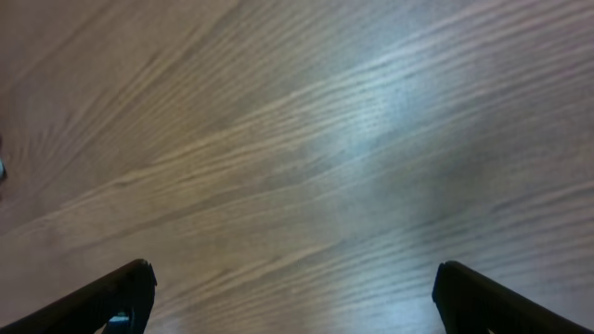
The spot at (497,158) further away than the spot at (174,252)?
no

The spot at (385,80) further away than the spot at (87,250)?
no

The spot at (495,59) further away than the spot at (94,252)?
no

what's the real distance the spot at (385,80) to the spot at (87,250)
Tell me briefly.
From the spot at (385,80) to the spot at (87,250) it is 50 centimetres.

The spot at (538,180) is how far from the camera? Tell me briefly.
The depth of the spot at (538,180) is 25 centimetres.

